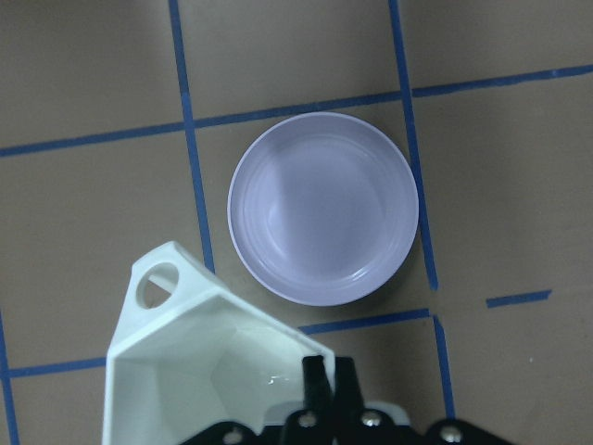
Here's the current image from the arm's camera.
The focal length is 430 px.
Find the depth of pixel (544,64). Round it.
0.47 metres
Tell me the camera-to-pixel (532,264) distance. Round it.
0.47 metres
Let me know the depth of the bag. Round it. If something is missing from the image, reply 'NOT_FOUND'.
NOT_FOUND
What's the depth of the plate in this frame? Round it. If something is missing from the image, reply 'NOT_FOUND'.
0.47 metres
